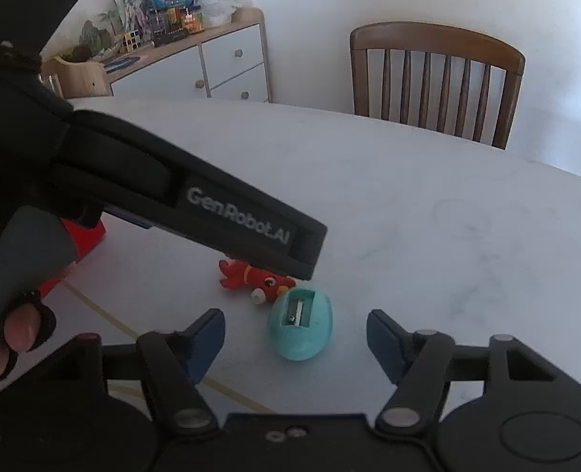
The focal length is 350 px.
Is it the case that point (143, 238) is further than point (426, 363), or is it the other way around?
point (143, 238)

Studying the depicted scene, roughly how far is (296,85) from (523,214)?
99.9 cm

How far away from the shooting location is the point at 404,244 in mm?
227

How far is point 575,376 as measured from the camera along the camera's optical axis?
0.447 ft

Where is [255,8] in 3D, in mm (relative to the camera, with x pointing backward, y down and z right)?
(-959, -726, -115)

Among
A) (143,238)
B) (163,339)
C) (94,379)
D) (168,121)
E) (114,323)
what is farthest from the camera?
(168,121)

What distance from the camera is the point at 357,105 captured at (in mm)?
930

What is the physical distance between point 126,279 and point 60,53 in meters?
0.795

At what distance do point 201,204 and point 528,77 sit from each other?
1036mm

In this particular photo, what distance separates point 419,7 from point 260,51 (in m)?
0.516

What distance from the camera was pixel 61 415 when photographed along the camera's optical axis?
50 mm

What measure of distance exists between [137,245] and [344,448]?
0.236m

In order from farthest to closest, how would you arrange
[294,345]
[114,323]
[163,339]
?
[114,323] → [294,345] → [163,339]

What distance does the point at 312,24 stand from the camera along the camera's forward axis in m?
0.935

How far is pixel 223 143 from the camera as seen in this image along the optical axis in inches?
14.10

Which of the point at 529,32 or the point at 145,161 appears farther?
the point at 529,32

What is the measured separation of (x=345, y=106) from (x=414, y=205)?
2.979 ft

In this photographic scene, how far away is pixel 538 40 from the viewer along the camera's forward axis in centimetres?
66.0

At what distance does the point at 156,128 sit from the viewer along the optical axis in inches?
16.33

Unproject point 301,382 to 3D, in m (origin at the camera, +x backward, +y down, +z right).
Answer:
(-0.163, 0.072, 0.005)

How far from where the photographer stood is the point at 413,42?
2.544 ft

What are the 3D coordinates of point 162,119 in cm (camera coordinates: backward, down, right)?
(-43.6, -15.5, -17.3)

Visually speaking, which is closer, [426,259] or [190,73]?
[426,259]
